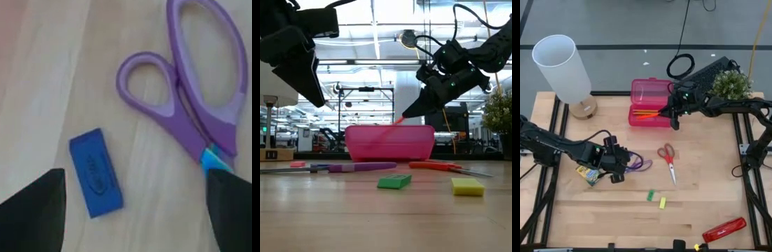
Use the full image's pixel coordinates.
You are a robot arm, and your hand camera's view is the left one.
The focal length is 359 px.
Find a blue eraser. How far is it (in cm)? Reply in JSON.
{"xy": [97, 175], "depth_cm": 20.8}
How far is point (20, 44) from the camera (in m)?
0.245
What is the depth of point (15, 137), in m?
0.233
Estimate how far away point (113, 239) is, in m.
0.205
